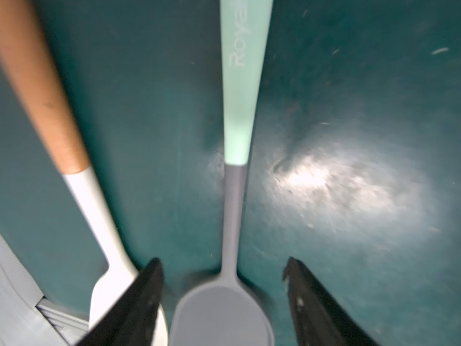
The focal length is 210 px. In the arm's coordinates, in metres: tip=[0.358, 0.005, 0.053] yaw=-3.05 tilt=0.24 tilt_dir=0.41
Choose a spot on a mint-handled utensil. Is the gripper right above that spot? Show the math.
Mint-handled utensil: at (219, 315)
Going straight down, the gripper lands at: (239, 208)
Error right in the picture ≈ -0.013 m
Error up in the picture ≈ -0.122 m
Picture right, in the arm's axes = (cos(yaw), sin(yaw)) = (cos(-3.05), sin(-3.05)) = (-0.996, -0.091)
Picture up, in the arm's axes = (-sin(yaw), cos(yaw)) = (0.091, -0.996)
Move = error right * picture right + error up * picture up = -0.013 * (-0.996, -0.091) + (-0.122) * (0.091, -0.996) = (0.002, 0.123) m
Goal = tip + move = (0.358, 0.005) + (0.002, 0.123) = (0.360, 0.128) m
Length of the move = sqrt(0.002^2 + 0.123^2) = 0.123 m
Lined up (within 0.02 m)? 0.123 >= 0.02, so no
